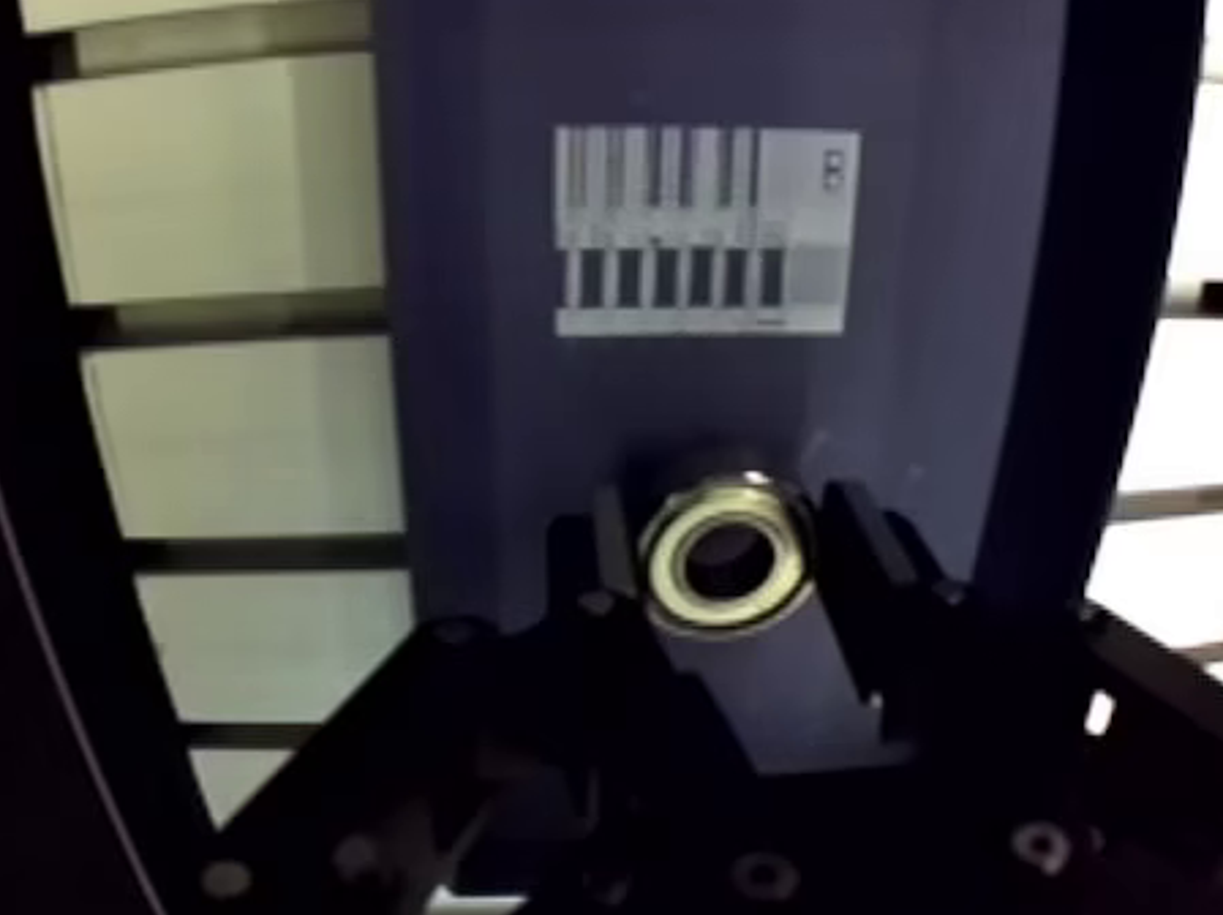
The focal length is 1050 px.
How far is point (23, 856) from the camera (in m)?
0.218
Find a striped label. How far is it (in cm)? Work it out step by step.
Location: (706, 208)
Edge pixels: (557, 231), (851, 231)
Apparent span = 851 - 557 = 294 px
Physical span: about 4.9 cm
Depth = focal length * physical span / apparent span = 1050 * 4.9 / 294 = 17.5 cm
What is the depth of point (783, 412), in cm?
18.4
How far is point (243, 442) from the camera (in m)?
0.189
